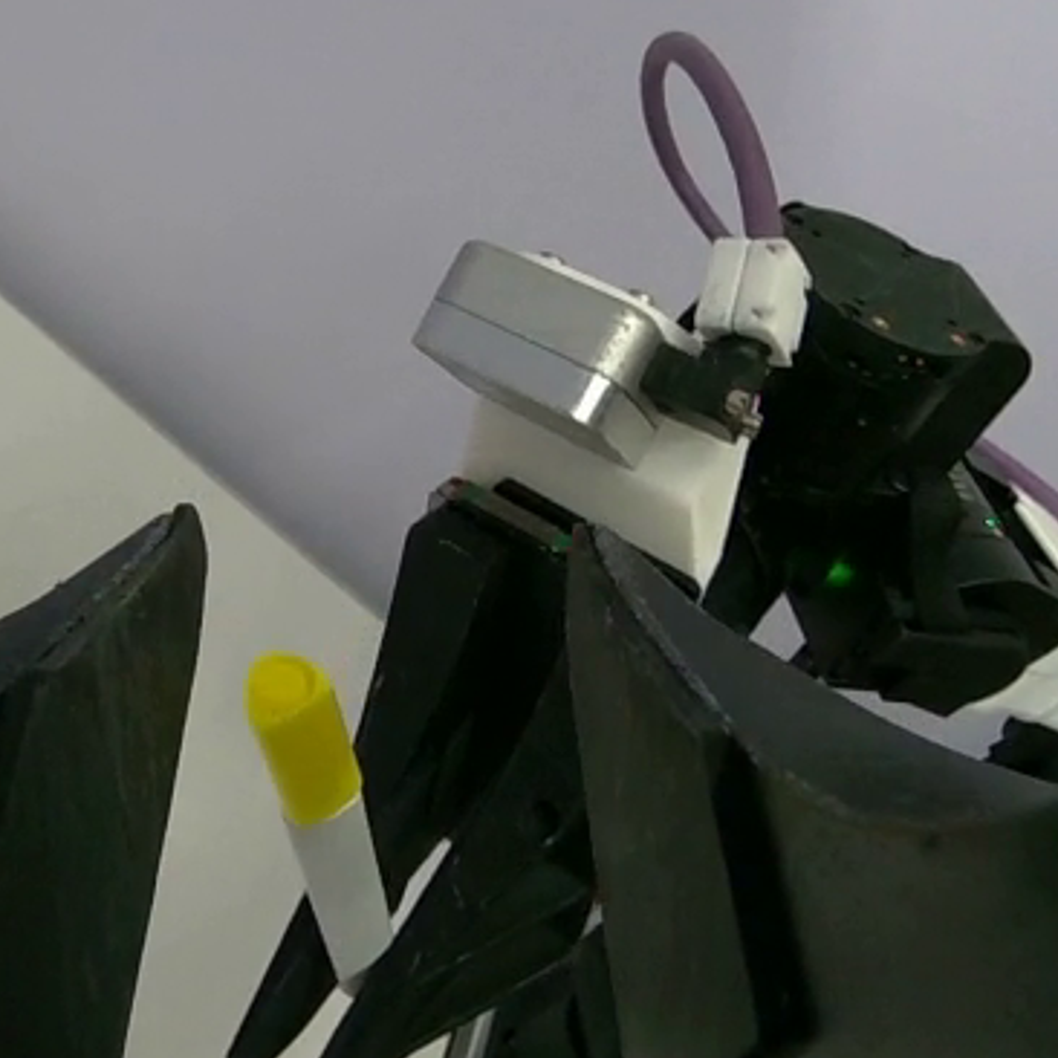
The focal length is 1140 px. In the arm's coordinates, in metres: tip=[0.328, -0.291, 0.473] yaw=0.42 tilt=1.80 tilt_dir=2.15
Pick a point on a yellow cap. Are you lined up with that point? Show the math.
Yellow cap: at (296, 718)
Where the gripper would land, going straight down: (288, 650)
Gap right in the image ≈ 0.004 m
Gap up in the image ≈ -0.008 m
Image right, in the arm's axes = (cos(yaw), sin(yaw)) = (cos(0.42), sin(0.42)) = (0.913, 0.408)
Image up, in the arm's axes = (-sin(yaw), cos(yaw)) = (-0.408, 0.913)
Move = gap right · image right + gap up · image up = 0.004 · (0.913, 0.408) + (-0.008) · (-0.408, 0.913) = (0.007, -0.006) m
Target = tip + move = (0.328, -0.291) + (0.007, -0.006) = (0.335, -0.297) m
Length of the move = √(0.007² + (-0.006)²) = 0.009 m
Lined up (within 0.02 m)? 0.009 < 0.02, so yes
